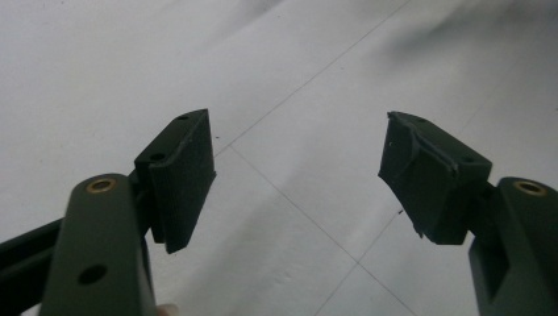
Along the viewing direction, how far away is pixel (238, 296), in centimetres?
Its depth is about 12.8cm.
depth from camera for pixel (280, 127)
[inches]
I'd estimate 6.8in.
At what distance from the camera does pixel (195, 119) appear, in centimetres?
Somewhere near 10.0cm.
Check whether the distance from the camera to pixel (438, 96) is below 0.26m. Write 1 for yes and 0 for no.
1
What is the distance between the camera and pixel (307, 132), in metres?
Approximately 0.171m.
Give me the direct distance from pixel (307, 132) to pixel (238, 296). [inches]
3.8in or so.
